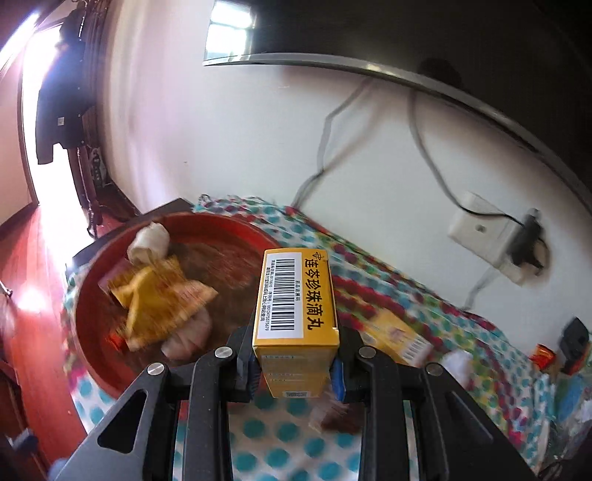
how far past pixel column 125, row 303 is pixel column 211, row 103, depth-wise
Answer in centimeters. Reply in plain English. -> Measured from the camera, pixel column 211, row 103 sits behind pixel column 125, row 303 by 26.6 centimetres.
the depth at pixel column 133, row 128 (centimeters)? Reply in plain English. -> Looking through the camera, pixel column 133, row 128 is about 83.6 centimetres away.
Please verify whether the lens is less than 4.2 centimetres from pixel column 281, row 331. (Y/N) -> N
Between pixel column 280, row 373 and pixel column 172, row 346, what's closest to the camera? Reply in plain English. -> Pixel column 280, row 373 and pixel column 172, row 346 differ in depth, and the closer of them is pixel column 280, row 373.
